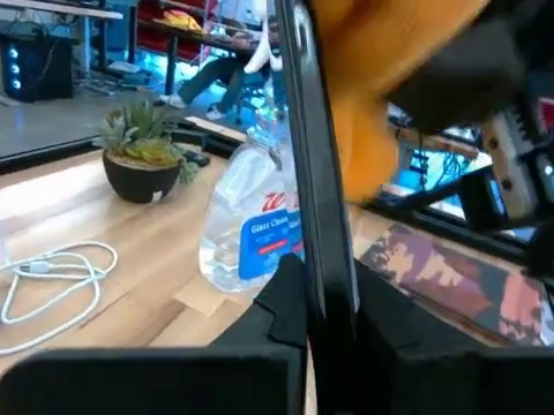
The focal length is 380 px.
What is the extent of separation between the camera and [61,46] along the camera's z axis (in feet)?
11.753

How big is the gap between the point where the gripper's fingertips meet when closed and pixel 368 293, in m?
0.031

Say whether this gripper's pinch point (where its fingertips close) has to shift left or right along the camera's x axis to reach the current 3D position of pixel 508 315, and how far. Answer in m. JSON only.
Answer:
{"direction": "right", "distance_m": 0.269}

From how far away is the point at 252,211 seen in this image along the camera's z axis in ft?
1.288

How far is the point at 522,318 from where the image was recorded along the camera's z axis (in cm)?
44.1

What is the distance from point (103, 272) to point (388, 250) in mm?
374

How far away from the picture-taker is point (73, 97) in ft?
13.292

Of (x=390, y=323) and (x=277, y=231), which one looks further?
(x=277, y=231)

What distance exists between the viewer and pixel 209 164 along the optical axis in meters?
0.764

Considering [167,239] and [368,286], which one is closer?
[368,286]

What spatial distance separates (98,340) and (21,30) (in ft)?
13.094

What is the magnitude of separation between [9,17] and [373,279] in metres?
4.172

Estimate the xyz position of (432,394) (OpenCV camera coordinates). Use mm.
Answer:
(21, 25, 49)

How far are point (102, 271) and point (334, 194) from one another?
0.389m

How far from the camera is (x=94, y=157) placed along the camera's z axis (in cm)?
68.4

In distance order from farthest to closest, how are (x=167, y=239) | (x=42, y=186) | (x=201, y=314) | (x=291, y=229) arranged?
(x=42, y=186)
(x=167, y=239)
(x=291, y=229)
(x=201, y=314)

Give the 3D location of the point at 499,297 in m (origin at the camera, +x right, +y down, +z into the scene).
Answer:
(0.290, 0.118, 0.473)

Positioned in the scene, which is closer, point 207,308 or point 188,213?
point 207,308

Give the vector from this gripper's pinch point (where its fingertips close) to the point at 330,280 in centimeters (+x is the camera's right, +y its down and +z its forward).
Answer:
(-0.4, -0.6, -3.3)

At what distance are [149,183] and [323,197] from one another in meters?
0.476

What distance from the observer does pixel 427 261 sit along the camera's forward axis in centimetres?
53.1

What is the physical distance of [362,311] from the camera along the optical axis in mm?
72

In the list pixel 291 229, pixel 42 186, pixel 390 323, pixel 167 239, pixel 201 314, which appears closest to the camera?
pixel 390 323

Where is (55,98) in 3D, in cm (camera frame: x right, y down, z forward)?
(-213.1, -105.2, 368.7)

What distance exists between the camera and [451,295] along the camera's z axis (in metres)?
0.461

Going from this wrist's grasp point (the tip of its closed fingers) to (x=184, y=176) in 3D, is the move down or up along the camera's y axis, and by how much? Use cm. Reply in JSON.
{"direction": "up", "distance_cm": 7.3}

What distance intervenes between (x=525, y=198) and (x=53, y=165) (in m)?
0.657
